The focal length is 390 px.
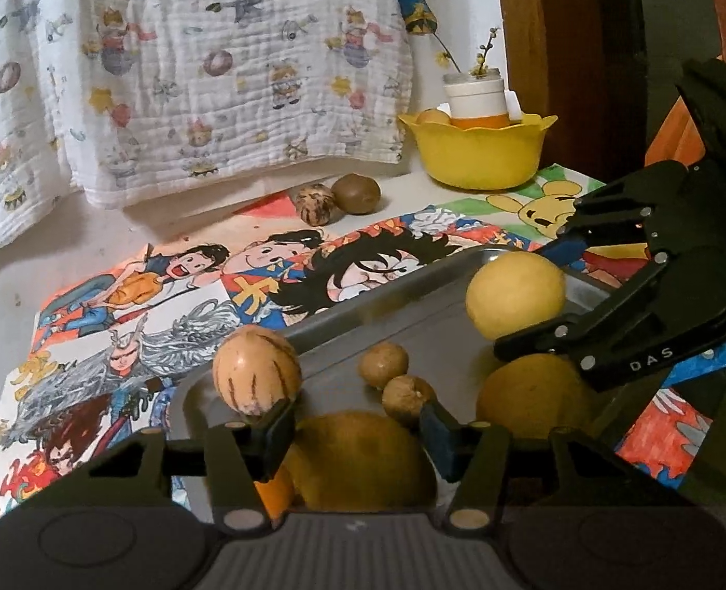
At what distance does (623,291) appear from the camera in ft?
0.484

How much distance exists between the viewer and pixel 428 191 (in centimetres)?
52.1

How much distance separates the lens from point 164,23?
1.031ft

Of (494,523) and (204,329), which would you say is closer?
(494,523)

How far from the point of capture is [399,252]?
0.369m

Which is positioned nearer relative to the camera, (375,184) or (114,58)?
(114,58)

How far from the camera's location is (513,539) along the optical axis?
0.159 ft

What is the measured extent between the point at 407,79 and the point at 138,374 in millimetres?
507

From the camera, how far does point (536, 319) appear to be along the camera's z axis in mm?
197

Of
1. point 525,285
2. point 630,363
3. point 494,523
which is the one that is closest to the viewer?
point 494,523

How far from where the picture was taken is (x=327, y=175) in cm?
52.9

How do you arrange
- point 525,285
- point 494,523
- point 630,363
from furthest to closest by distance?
point 525,285
point 630,363
point 494,523

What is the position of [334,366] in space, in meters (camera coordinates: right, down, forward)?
(-0.019, 0.047, 0.250)

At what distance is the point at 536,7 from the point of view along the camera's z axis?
0.414m

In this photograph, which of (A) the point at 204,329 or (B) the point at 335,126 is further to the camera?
(B) the point at 335,126

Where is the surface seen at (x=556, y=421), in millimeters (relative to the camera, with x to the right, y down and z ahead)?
(72, 46, 125)

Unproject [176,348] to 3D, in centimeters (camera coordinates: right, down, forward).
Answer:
(-15.0, 4.2, 28.2)

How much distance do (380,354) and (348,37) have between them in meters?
0.427

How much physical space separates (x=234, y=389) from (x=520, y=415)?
0.146m

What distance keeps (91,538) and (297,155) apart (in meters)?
0.486

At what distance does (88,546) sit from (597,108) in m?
0.781

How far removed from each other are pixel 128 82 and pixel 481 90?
0.417m

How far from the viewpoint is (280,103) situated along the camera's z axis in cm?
43.3
